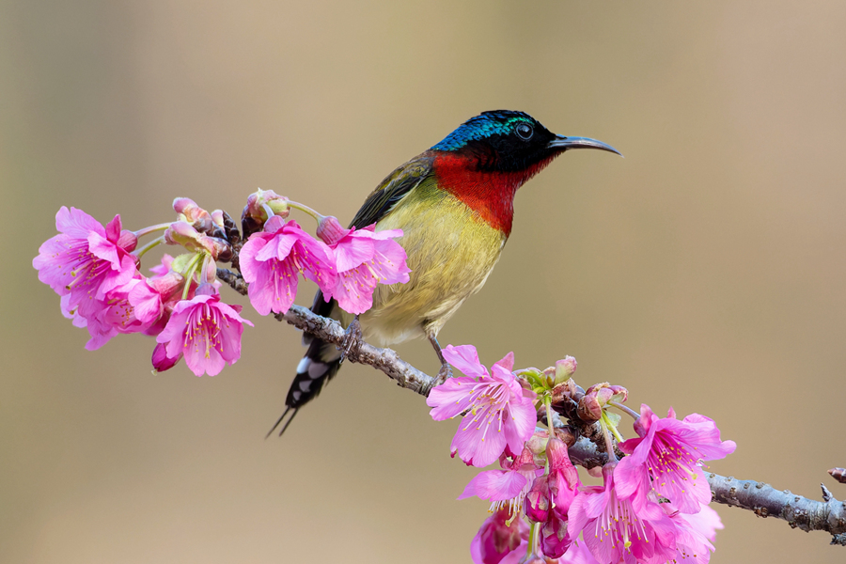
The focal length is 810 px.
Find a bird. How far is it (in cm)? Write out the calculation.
Pixel: (437, 234)
Opposite edges: (268, 434), (533, 118)
Span in pixels = √((533 - 268)² + (434 - 118)²) = 412 px
Physical span ≈ 9.6 cm
Depth = focal length · physical span / span in pixels = 810 · 9.6 / 412 = 18.9 cm
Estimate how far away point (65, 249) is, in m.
0.127
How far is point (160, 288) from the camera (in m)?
0.124
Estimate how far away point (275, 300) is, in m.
0.125
